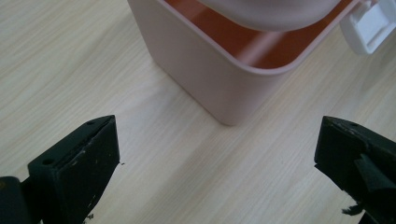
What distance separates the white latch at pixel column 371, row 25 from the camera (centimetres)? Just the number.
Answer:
13.4
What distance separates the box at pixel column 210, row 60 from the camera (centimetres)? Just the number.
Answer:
13.0
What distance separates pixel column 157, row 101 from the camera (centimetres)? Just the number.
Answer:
23.8
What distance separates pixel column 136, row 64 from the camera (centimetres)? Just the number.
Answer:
25.5
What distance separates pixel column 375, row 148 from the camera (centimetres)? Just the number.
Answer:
6.4
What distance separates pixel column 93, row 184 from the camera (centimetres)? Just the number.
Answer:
7.1
